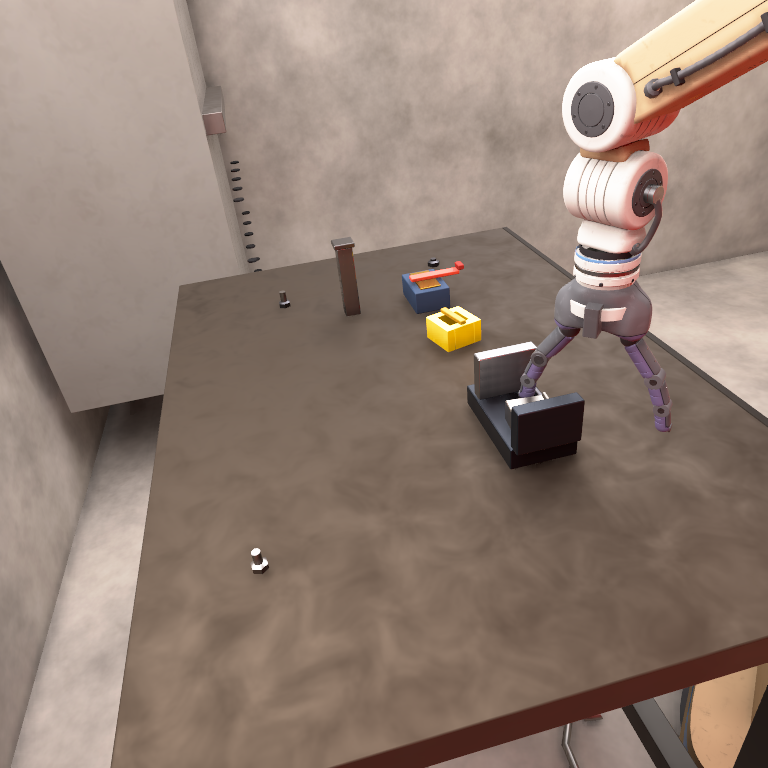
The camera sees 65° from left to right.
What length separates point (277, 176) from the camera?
7.559 feet

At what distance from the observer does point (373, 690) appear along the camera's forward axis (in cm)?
47.4

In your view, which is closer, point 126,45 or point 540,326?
point 540,326

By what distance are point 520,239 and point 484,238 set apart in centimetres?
7.6

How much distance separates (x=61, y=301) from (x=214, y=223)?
467mm

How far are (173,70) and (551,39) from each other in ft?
4.97

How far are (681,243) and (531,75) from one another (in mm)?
1131

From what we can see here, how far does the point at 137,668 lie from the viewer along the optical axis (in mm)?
511

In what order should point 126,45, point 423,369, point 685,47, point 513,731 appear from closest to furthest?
1. point 685,47
2. point 513,731
3. point 423,369
4. point 126,45

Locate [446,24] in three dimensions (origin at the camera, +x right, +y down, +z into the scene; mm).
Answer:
(224, -1288, 2172)

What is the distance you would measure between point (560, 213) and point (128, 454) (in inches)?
79.11

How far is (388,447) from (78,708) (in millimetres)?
1120

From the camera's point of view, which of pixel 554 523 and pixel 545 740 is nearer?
pixel 554 523

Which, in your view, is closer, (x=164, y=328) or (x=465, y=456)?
(x=465, y=456)

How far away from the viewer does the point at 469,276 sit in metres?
1.13

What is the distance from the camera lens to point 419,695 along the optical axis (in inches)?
18.37

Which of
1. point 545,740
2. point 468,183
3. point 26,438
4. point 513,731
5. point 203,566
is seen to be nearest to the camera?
point 513,731

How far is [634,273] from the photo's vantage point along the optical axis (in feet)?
1.85

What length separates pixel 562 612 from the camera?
0.52 m

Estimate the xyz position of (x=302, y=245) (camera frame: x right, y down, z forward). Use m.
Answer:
(-0.331, -0.562, 2.462)

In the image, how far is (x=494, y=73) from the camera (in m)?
2.29

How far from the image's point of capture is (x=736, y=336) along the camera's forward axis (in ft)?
7.78

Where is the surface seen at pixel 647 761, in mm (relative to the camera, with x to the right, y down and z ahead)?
(495, 709, 1138)
